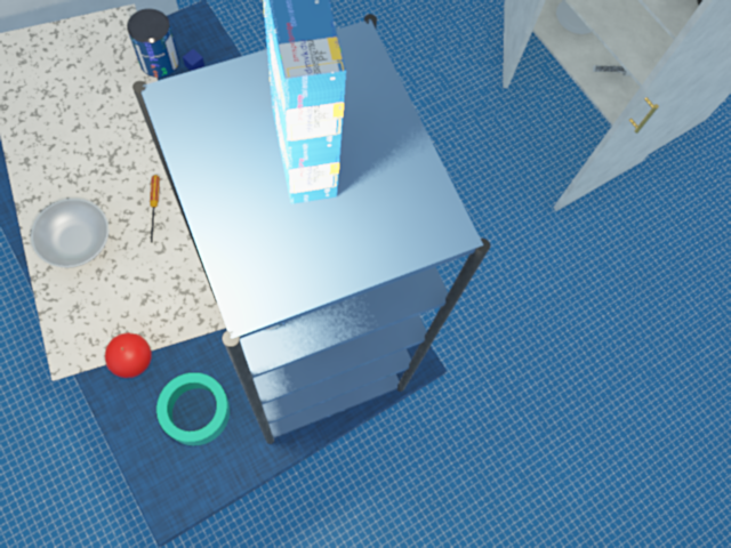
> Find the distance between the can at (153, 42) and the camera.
Estimated at 1.27m.
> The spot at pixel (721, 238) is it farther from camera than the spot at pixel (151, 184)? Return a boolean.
true
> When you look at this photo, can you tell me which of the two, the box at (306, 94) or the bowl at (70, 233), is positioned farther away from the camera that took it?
The bowl lies farther out.
